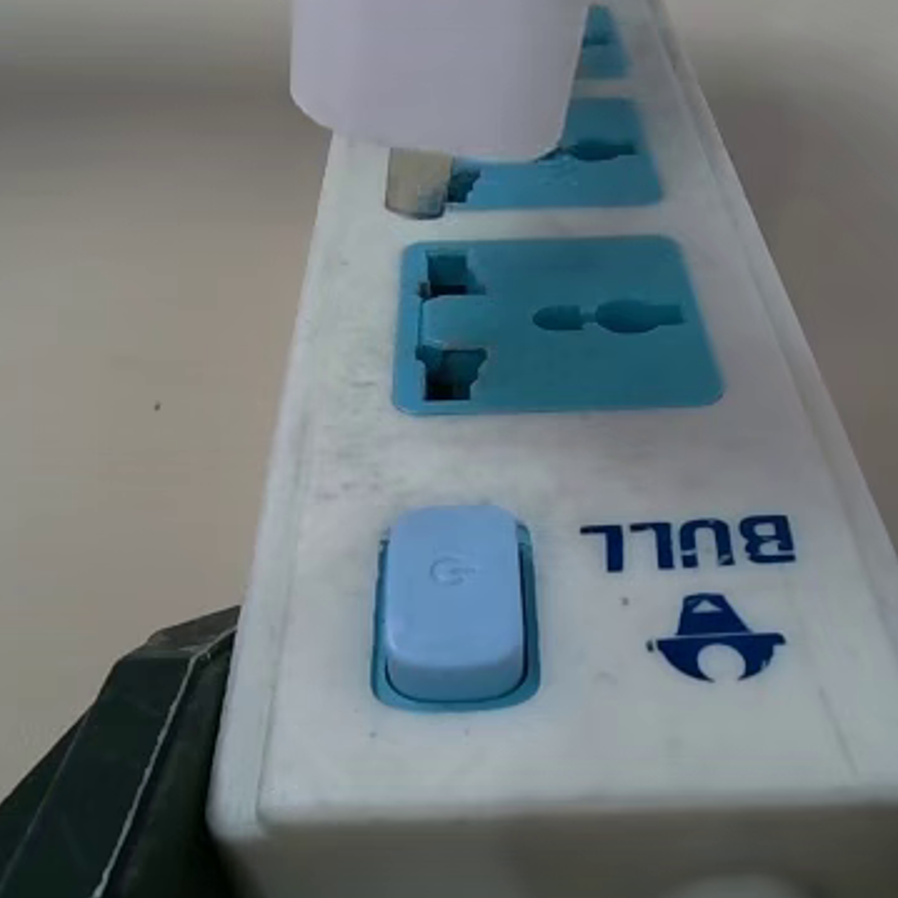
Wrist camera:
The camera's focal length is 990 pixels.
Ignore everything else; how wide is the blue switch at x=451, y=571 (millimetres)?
Approx. 10 millimetres.

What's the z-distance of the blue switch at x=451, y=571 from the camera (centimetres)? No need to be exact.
Approx. 7 centimetres.

